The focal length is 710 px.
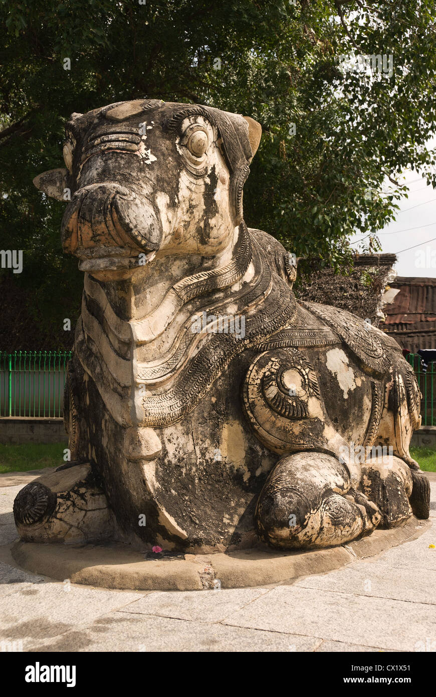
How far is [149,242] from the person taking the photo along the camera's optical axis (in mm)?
3615

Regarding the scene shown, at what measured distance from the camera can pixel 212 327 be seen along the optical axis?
160 inches

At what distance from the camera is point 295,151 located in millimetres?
11453

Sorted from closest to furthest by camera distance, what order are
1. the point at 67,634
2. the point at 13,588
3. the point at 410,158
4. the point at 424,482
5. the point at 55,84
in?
the point at 67,634, the point at 13,588, the point at 424,482, the point at 55,84, the point at 410,158

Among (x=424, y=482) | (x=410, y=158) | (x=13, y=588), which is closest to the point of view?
(x=13, y=588)

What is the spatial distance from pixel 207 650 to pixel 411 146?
38.1 feet

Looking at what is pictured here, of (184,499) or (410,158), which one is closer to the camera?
(184,499)

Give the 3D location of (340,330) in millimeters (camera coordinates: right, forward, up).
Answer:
(775, 4477, 116)

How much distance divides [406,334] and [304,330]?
1277 centimetres

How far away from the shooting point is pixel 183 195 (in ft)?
12.8

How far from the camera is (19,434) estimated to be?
12906mm

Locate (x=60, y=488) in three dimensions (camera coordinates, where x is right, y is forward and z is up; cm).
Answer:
(-93, 417, -83)

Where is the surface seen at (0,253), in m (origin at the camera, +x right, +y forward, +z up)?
(-4.06, 13.19, 1.76)

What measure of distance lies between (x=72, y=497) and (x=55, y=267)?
9.90 metres

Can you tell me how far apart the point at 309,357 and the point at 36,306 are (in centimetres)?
1130

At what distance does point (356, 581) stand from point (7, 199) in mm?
11969

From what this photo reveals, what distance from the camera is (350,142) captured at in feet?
35.9

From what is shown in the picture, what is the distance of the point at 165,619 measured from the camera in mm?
3020

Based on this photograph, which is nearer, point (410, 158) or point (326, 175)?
point (326, 175)

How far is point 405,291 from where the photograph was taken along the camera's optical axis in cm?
1780

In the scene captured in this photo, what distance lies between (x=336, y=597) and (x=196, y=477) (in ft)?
3.38

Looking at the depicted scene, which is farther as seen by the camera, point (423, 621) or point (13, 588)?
point (13, 588)

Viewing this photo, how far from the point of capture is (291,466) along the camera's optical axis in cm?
390
